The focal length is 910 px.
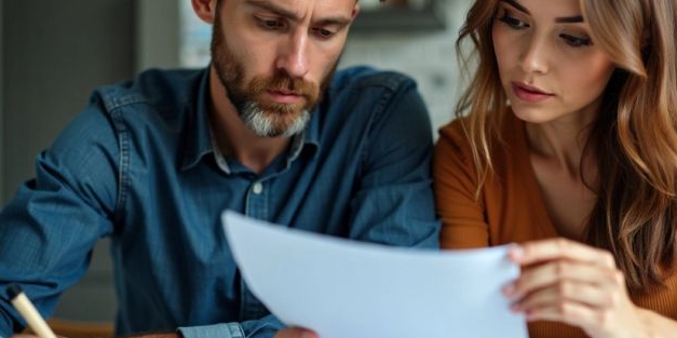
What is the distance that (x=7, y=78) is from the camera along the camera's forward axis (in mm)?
4316

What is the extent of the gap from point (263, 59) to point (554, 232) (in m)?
0.56

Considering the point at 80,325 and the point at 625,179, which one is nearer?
the point at 625,179

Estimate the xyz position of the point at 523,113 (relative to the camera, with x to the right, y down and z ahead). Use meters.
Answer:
(0.28, -0.08, 1.38)

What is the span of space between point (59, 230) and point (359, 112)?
1.74 ft

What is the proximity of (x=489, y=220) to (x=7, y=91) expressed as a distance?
10.9 feet

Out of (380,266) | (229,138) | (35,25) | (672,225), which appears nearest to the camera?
(380,266)

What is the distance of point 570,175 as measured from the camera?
1542mm

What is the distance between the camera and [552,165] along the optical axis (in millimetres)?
1562

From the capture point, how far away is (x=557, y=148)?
5.11 ft

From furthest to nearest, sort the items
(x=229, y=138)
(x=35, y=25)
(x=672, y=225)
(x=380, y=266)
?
(x=35, y=25)
(x=229, y=138)
(x=672, y=225)
(x=380, y=266)

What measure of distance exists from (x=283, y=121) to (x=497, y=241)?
415 millimetres

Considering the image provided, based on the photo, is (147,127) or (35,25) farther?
(35,25)

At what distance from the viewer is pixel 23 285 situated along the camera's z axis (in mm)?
1331

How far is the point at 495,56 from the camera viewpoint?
1.51 metres

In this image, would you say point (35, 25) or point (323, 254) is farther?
point (35, 25)

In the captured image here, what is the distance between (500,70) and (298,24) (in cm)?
34

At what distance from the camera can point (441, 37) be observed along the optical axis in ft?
12.8

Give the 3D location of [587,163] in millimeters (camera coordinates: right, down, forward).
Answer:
(422, -9, 1510)

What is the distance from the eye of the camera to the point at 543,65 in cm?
133

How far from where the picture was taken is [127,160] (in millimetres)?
1519

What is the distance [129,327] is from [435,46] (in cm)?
248

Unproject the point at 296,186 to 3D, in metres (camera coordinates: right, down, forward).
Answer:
(-0.07, 0.03, 1.57)
